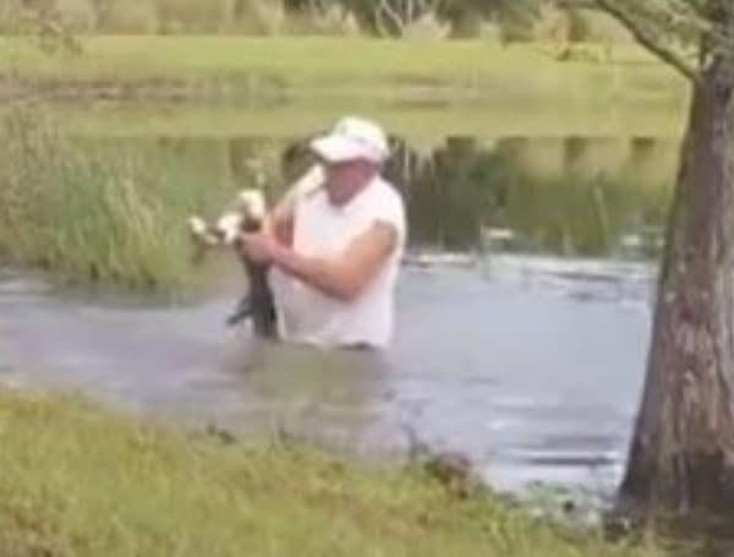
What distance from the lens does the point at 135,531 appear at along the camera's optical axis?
351 inches

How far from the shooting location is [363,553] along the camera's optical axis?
9086 millimetres

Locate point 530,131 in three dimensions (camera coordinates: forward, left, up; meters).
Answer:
(48.00, -2.56, 2.30)

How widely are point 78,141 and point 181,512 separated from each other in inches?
686

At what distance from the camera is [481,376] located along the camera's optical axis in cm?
1766

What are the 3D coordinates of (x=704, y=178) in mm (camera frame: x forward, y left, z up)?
(12828, -1413, 421)

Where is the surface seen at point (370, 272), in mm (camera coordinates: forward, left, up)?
(16031, -16, 32)

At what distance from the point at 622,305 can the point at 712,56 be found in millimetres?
9463

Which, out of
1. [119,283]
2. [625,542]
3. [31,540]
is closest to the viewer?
[31,540]

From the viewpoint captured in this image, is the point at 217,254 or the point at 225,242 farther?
the point at 217,254

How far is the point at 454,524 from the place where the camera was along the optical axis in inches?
416

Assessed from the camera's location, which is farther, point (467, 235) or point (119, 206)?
point (467, 235)

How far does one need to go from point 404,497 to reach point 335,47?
1964 inches

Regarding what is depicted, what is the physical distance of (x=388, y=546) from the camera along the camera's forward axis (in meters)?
9.42

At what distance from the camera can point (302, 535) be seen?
366 inches

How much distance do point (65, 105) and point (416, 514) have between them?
32.5m

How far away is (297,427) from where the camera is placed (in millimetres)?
14125

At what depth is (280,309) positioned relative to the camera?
16.6 metres

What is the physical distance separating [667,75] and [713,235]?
49373mm

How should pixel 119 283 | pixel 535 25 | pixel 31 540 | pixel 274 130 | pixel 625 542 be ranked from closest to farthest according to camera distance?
1. pixel 31 540
2. pixel 625 542
3. pixel 535 25
4. pixel 119 283
5. pixel 274 130

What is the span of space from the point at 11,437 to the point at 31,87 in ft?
62.8

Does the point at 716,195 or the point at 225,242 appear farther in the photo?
the point at 225,242

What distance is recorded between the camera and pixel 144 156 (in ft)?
83.0
